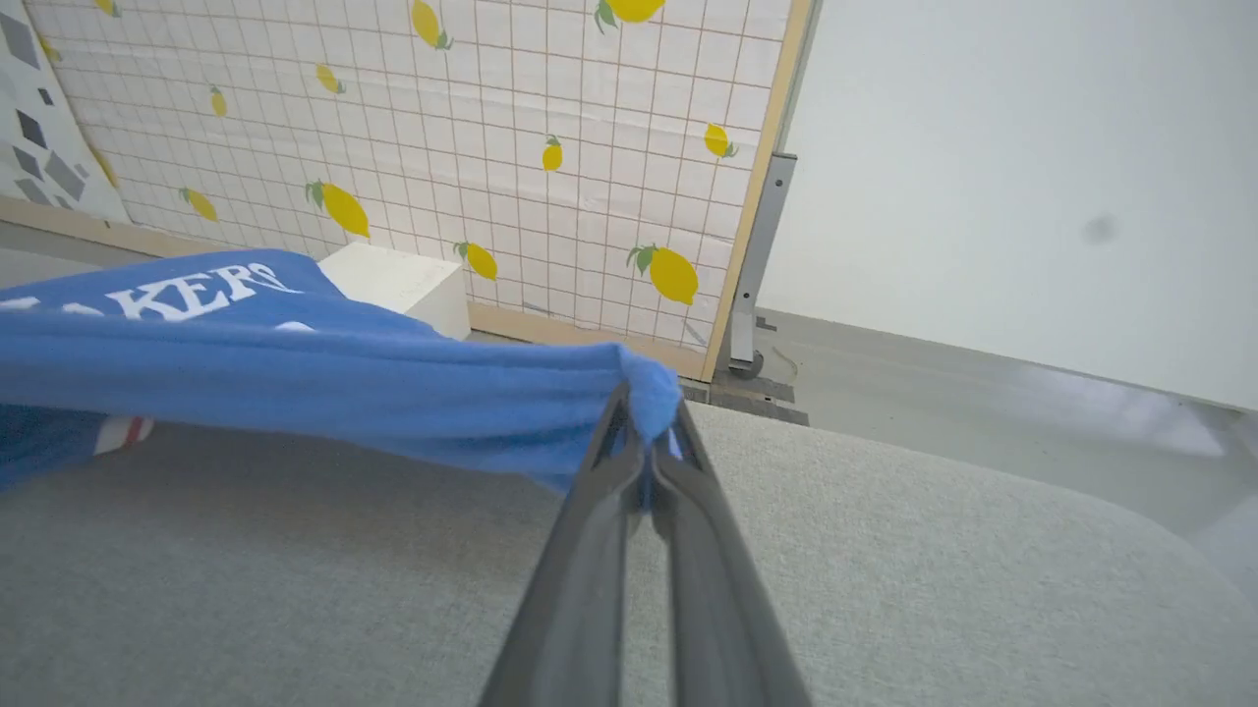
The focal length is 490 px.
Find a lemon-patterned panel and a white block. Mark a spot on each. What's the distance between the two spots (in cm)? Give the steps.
Lemon-patterned panel: at (511, 146), depth: about 71.4 cm
White block: at (402, 285), depth: about 78.2 cm
Offset in the image plane: about 27.5 cm
Depth offset = 78.2 - 71.4 = 6.8 cm
Total distance = sqrt(offset in the image plane^2 + depth offset^2) = sqrt(27.5^2 + 6.8^2) = 28.3 cm
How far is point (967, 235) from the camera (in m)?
0.789
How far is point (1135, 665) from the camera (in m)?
0.204
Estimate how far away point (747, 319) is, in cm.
91.9
